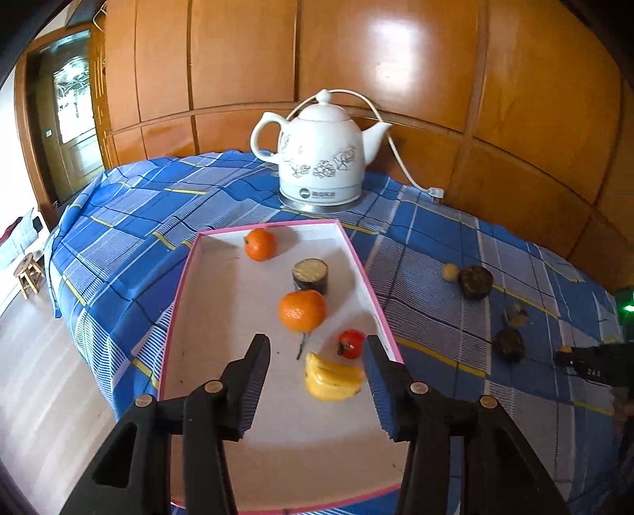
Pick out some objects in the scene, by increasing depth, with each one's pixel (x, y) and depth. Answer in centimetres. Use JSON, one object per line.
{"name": "white shallow box", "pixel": [300, 452], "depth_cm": 14.3}
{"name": "yellow banana", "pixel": [325, 380], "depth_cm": 16.0}
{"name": "red tomato", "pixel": [350, 342], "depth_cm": 18.9}
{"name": "cut eggplant piece", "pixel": [310, 273], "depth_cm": 24.0}
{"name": "small beige ball", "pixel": [450, 272], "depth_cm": 27.2}
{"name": "white electric kettle", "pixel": [323, 157], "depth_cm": 32.2}

